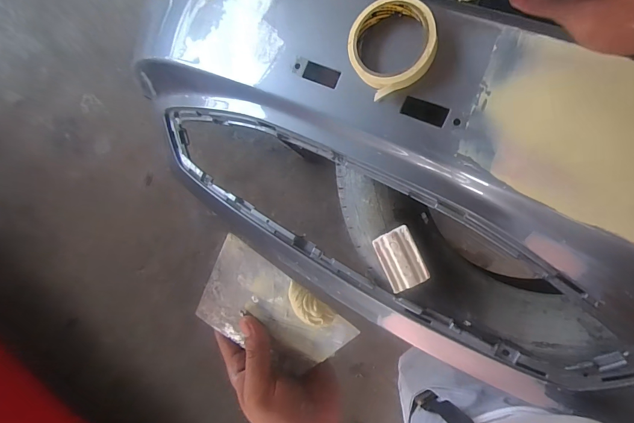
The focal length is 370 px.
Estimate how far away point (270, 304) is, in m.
0.283
